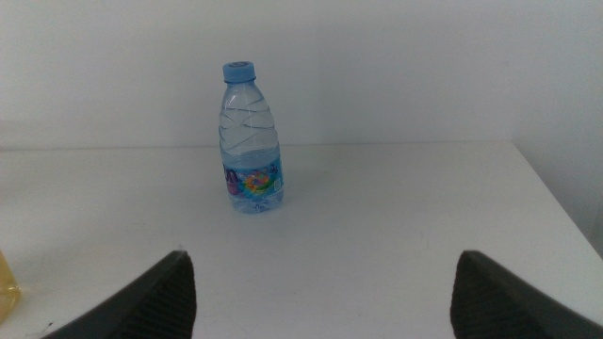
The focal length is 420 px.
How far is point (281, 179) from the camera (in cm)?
49.2
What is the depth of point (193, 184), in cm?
56.5
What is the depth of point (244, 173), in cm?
45.8
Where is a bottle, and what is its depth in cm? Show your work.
Pixel: (250, 150)
Endpoints: (235, 62), (260, 211)
Size in the image = sqrt((260 - 235)**2 + (211 - 62)**2) = 151 px
Physical size ~ 16.5 cm
Depth = focal length * physical size / size in the image = 420 * 16.5 / 151 = 45.9 cm
